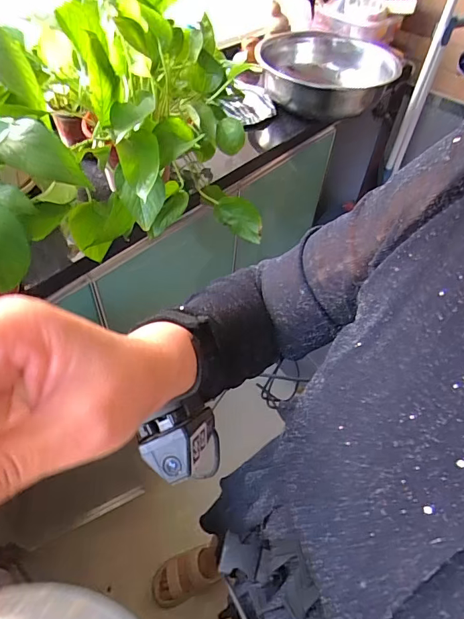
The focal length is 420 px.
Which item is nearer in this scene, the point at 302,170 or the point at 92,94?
the point at 92,94

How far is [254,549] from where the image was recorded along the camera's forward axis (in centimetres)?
42.0

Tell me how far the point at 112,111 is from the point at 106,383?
0.450m

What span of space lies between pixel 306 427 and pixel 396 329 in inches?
3.49

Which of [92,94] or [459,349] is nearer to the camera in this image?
[459,349]

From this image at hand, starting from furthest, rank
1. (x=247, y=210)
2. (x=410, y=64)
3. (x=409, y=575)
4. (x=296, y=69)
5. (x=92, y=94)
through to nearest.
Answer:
(x=410, y=64) > (x=296, y=69) > (x=247, y=210) > (x=92, y=94) > (x=409, y=575)

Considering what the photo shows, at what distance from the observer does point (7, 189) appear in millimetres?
434

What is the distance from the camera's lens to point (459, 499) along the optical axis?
0.203 metres

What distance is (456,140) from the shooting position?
0.238 m

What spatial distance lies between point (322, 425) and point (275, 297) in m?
0.125

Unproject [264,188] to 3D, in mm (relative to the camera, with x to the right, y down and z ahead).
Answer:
(111, -412, 1438)

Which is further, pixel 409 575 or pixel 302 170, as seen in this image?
pixel 302 170

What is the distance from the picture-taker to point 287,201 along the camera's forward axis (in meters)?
1.491

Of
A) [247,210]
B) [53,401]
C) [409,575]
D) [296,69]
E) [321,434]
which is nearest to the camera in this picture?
[53,401]

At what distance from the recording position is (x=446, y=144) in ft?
0.799

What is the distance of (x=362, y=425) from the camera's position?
0.791 ft

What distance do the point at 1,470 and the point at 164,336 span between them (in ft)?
0.382

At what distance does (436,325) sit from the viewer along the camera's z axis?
8.78 inches

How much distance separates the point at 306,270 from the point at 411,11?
4.121 feet

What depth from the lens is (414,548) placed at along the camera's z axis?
0.210 meters

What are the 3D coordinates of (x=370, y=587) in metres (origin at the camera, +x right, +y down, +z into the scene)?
(0.072, 0.144, 0.219)

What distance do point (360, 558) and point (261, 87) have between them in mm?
1050

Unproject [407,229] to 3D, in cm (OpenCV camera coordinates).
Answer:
(10.5, -4.8, 25.0)
